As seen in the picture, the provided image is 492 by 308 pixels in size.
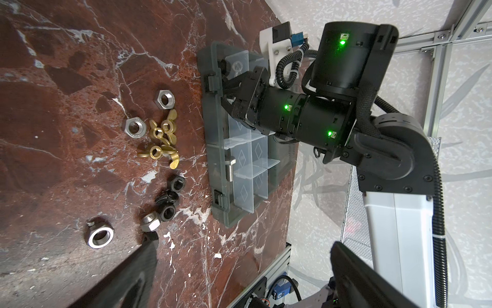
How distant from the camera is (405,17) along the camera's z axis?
0.450 m

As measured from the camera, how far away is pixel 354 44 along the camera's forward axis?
161mm

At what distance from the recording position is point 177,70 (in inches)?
10.26

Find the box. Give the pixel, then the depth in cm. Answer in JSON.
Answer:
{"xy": [212, 155], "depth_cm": 31.0}

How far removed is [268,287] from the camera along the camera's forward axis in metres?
0.618

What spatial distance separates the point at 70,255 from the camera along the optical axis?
192 mm

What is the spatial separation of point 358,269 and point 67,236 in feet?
0.885

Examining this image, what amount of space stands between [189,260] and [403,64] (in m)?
0.779

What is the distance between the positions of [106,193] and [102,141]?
0.199 feet

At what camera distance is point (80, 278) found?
20.1 cm

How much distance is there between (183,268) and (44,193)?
23.4 cm

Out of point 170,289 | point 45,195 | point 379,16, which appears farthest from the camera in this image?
point 379,16

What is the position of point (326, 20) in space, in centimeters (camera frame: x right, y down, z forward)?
(23.5, -35.7, 49.6)

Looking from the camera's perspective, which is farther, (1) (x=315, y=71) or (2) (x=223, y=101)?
(2) (x=223, y=101)

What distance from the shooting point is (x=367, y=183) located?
7.34 inches

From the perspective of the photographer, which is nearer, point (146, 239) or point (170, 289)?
point (146, 239)

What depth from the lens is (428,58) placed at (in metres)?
0.504

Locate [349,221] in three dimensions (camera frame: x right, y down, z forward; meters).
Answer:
(0.327, 0.196, 0.536)
